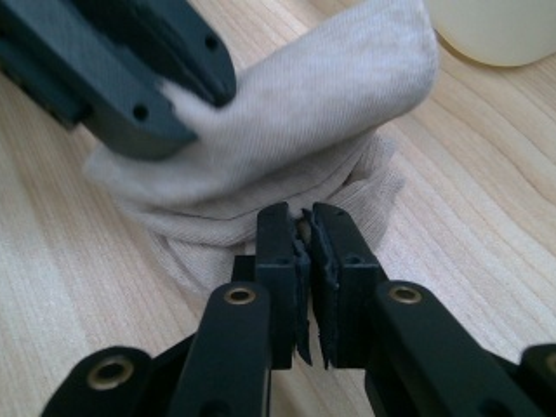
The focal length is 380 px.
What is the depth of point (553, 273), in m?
0.117
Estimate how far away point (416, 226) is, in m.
0.121
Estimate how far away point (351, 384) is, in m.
0.102
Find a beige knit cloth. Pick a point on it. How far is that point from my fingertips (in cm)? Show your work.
Where the fingertips would meet: pixel (298, 230), depth ~ 11.2 cm
Beige knit cloth: pixel (291, 148), depth ~ 8.0 cm
Ahead = object depth - fingertip depth = 8.0 - 11.2 = -3.2 cm
Right of the fingertips ~ -0.4 cm
Down from the fingertips ~ -1.9 cm
Straight-line distance = sqrt(ahead**2 + right**2 + down**2) = sqrt((-3.2)**2 + (-0.4)**2 + (-1.9)**2) = 3.7 cm
